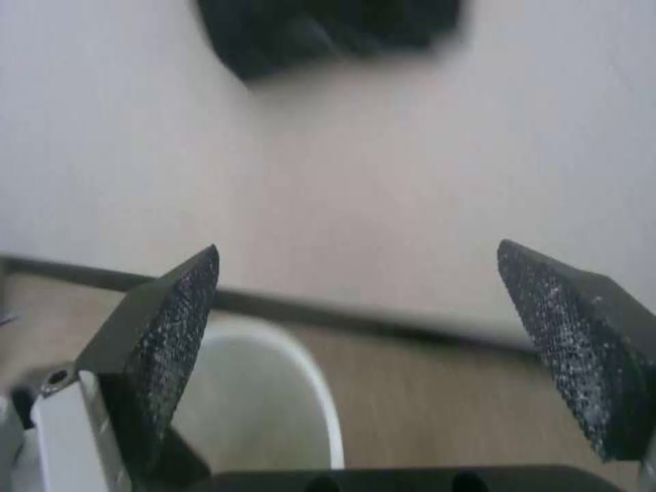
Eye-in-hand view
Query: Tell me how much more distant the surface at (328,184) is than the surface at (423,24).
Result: 15.4 centimeters
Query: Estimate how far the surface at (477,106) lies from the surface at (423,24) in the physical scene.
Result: 9.8 centimeters
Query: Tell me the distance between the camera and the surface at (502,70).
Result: 36.4 centimeters
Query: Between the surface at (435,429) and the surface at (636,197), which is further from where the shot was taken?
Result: The surface at (435,429)
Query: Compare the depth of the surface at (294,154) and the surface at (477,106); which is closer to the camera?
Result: The surface at (477,106)
